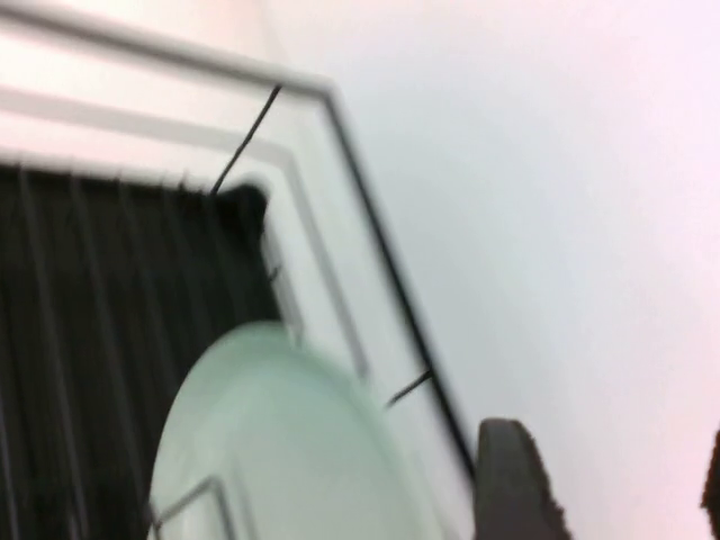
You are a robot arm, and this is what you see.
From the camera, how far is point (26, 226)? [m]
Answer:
0.38 m
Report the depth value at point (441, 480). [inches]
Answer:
18 in
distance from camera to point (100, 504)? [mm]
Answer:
329 mm
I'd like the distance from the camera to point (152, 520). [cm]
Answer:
33 cm
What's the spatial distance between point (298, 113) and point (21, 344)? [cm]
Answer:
29 cm
